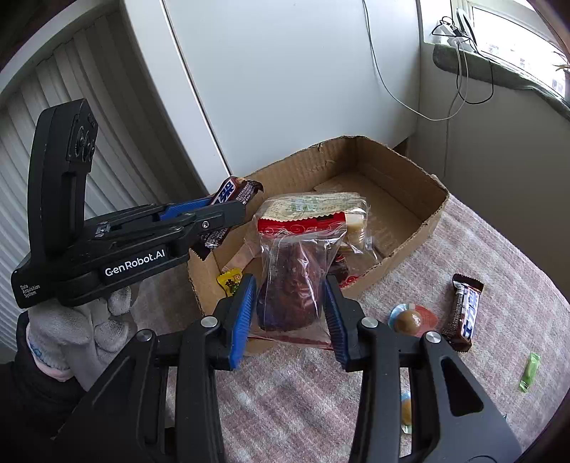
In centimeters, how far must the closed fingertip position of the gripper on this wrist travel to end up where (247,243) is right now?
9.4

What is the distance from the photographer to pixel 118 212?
0.147 m

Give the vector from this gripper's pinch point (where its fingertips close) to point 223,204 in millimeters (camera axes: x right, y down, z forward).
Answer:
(-45, -51, 20)

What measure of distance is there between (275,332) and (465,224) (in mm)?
272

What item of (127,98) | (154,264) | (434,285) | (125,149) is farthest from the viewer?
(125,149)

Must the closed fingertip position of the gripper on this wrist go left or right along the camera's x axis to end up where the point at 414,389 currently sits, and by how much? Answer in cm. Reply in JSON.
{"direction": "right", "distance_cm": 4.6}

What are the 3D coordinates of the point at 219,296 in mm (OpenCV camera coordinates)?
(-66, 71, 203)

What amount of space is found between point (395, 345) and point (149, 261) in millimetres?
109

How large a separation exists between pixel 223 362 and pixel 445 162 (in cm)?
76.4

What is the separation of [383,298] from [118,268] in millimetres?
215

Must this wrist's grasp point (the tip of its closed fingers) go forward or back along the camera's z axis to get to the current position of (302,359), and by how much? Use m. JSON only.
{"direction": "forward", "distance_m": 0.042}

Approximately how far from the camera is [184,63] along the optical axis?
17.4 centimetres

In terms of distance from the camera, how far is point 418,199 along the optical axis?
22.8 centimetres

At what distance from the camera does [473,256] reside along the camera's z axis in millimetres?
189

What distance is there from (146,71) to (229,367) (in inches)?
10.11

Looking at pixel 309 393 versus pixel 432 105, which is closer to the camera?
pixel 309 393

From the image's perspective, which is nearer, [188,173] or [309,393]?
[309,393]

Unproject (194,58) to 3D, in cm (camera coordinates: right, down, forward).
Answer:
(-10.2, -18.4, 17.5)

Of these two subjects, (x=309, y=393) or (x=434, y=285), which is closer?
(x=309, y=393)

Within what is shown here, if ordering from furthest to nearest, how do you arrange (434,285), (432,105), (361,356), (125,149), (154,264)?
1. (432,105)
2. (125,149)
3. (434,285)
4. (154,264)
5. (361,356)

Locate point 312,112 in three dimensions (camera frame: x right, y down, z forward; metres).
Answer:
(0.042, -0.183, 0.323)

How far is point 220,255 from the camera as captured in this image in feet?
0.855

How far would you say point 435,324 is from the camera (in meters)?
0.157

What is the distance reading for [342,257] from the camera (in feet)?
0.635

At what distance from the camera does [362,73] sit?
0.332 metres

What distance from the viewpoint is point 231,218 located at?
0.155 metres

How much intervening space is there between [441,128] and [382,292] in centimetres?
59.8
